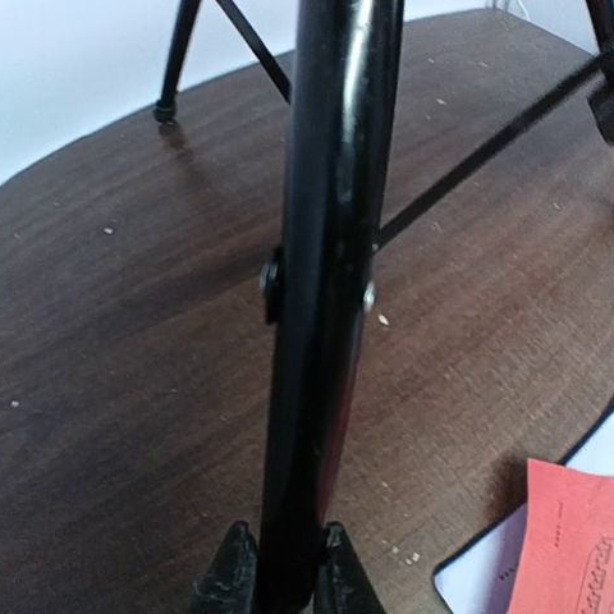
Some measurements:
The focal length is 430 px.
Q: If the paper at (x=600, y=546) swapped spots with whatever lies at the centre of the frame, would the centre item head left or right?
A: right
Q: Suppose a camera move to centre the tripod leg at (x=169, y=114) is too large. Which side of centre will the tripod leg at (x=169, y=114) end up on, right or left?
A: right
